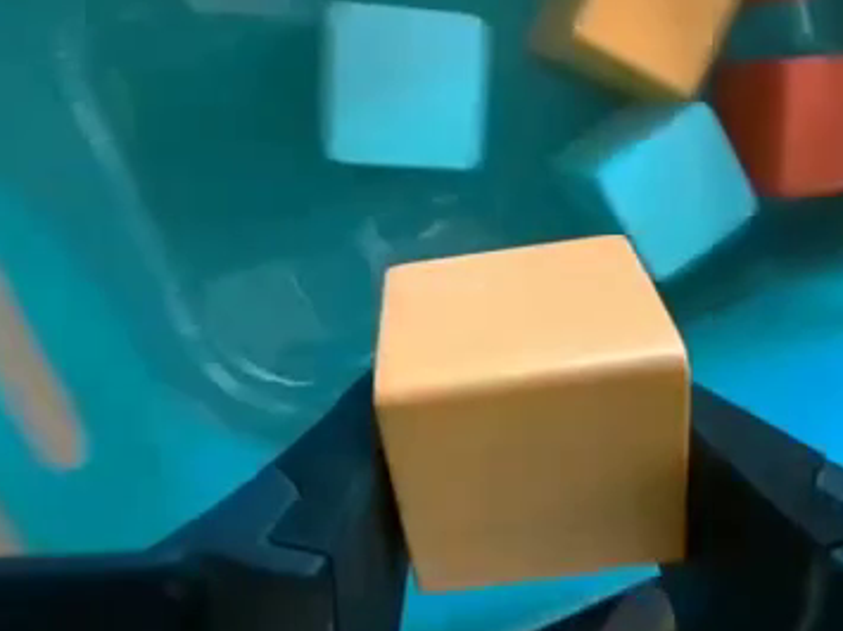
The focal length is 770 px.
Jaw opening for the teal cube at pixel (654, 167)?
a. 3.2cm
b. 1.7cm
a.
